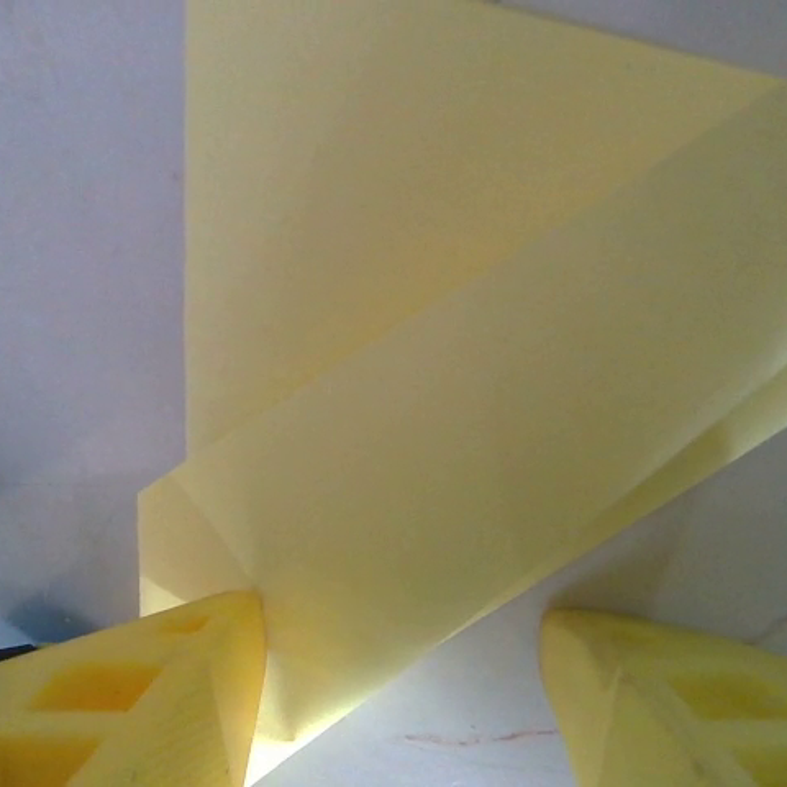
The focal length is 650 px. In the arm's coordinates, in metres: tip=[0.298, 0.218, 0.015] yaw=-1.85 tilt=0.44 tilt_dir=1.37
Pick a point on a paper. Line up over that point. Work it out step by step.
Paper: pixel (602, 361)
Where the gripper would land: (418, 623)
Offset right in the image: about 0.020 m
Offset up in the image: about 0.046 m
Image right, in the arm's axes = (cos(yaw), sin(yaw)) = (cos(-1.85), sin(-1.85)) = (-0.276, -0.961)
Image up, in the arm's axes = (-sin(yaw), cos(yaw)) = (0.961, -0.276)
Move = offset right * image right + offset up * image up = 0.020 * (-0.276, -0.961) + 0.046 * (0.961, -0.276) = (0.039, -0.032) m
New position = tip + move = (0.298, 0.218) + (0.039, -0.032) = (0.337, 0.186) m
Length of the move = sqrt(0.039^2 + (-0.032)^2) = 0.050 m
Lined up already (within 0.02 m)? 0.050 >= 0.02, so no
